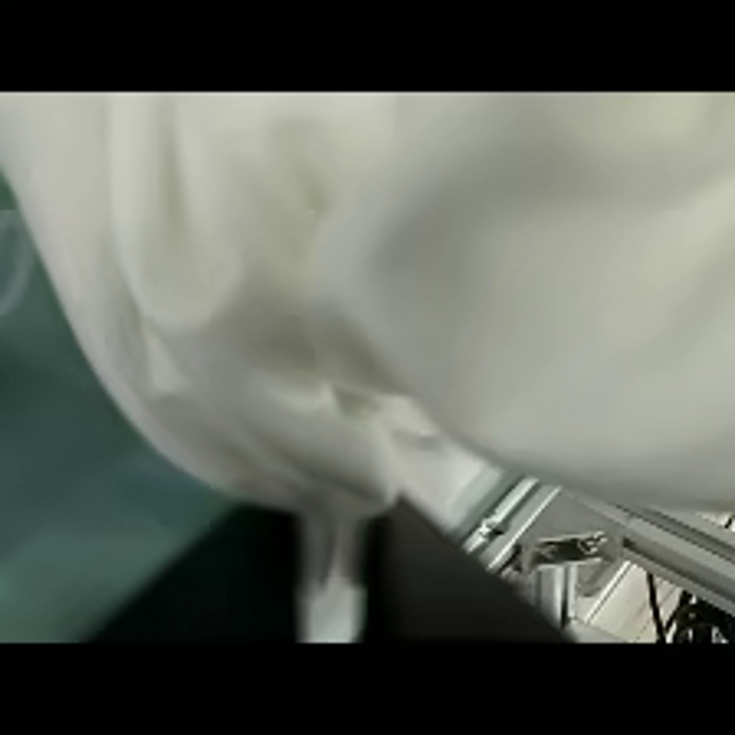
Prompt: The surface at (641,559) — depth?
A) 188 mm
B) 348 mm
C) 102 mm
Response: B) 348 mm

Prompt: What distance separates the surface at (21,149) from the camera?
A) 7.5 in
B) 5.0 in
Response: B) 5.0 in

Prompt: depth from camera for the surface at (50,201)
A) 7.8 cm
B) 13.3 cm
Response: B) 13.3 cm

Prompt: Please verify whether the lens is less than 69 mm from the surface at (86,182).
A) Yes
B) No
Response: B) No

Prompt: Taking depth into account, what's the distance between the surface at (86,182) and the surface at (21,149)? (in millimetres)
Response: 12 mm

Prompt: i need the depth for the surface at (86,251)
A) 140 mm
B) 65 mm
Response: A) 140 mm

